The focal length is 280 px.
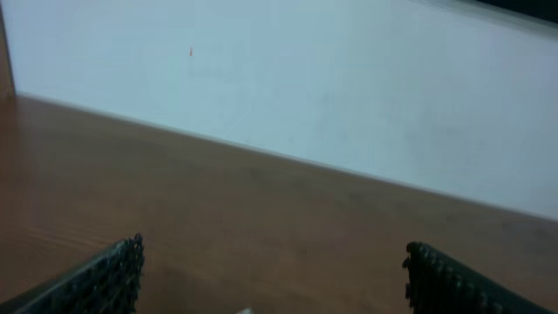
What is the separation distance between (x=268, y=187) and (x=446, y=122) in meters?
0.40

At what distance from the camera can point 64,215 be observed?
32.9cm

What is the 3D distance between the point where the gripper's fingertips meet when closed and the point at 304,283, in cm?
26.4

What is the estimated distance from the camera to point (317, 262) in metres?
0.37

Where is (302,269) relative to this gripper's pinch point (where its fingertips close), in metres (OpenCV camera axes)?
(0.027, 0.105, 0.253)

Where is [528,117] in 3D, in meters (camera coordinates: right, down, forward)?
(0.516, -0.084, 0.584)

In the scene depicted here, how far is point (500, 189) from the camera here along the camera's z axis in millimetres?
659

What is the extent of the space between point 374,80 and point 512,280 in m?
0.40

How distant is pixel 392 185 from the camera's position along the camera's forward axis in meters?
0.64

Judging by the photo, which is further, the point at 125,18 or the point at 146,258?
the point at 125,18

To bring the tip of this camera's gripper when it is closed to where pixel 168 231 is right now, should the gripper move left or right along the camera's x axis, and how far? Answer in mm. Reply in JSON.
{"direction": "left", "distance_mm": 138}

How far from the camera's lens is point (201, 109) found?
0.59 m

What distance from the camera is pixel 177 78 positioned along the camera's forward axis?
56.2 centimetres

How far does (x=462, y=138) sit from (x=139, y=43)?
68.7cm

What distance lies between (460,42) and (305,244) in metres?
0.47

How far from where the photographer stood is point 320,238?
410mm

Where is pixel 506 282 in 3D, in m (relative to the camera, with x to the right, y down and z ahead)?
(0.344, 0.191, 0.428)

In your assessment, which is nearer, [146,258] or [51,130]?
[146,258]

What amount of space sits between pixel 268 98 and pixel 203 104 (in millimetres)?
134

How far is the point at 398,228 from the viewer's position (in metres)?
0.48

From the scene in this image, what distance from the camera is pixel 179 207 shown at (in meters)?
0.39

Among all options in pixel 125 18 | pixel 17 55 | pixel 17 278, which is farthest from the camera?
pixel 17 55

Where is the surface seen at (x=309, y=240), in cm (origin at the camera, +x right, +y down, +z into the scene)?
(4.1, 11.8, 40.3)

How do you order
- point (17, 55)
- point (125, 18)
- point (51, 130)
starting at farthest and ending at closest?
point (17, 55)
point (125, 18)
point (51, 130)

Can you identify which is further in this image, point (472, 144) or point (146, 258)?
point (472, 144)

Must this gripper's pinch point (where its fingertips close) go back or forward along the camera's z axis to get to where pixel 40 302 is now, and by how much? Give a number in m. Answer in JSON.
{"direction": "back", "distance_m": 0.036}

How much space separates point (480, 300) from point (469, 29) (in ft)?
1.99
